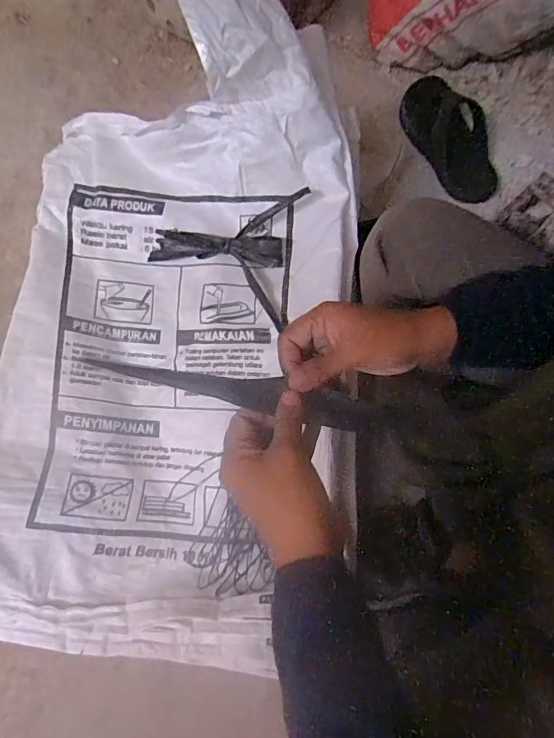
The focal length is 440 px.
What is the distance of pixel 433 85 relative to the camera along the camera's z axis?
822 millimetres

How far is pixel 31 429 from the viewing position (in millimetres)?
513

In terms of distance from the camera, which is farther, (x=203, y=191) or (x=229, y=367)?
(x=203, y=191)

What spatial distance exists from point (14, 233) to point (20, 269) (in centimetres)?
8.1

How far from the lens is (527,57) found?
87.3 cm

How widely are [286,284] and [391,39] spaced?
0.68 m

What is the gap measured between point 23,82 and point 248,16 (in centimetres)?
77.5

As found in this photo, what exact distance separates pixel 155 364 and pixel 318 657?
379mm

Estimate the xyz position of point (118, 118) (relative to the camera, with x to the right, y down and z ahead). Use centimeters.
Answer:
(-20.3, -32.3, 56.3)

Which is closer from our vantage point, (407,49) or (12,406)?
(12,406)

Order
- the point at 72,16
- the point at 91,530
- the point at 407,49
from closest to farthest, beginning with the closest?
the point at 91,530 < the point at 407,49 < the point at 72,16

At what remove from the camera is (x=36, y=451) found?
1.682ft

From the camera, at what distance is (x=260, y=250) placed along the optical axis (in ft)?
1.75

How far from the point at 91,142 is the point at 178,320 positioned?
0.861 ft

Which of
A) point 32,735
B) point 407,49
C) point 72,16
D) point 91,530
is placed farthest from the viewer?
point 72,16

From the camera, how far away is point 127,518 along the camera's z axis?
1.681 ft

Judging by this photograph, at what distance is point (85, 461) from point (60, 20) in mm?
1059

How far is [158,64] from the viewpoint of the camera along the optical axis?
949mm

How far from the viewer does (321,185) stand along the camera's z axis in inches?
21.05

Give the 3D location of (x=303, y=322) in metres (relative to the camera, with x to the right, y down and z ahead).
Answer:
(0.020, -0.035, 0.333)

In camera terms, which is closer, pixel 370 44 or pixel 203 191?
pixel 203 191

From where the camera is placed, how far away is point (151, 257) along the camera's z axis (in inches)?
22.42

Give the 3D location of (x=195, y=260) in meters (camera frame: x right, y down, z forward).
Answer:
(-0.105, -0.139, 0.563)
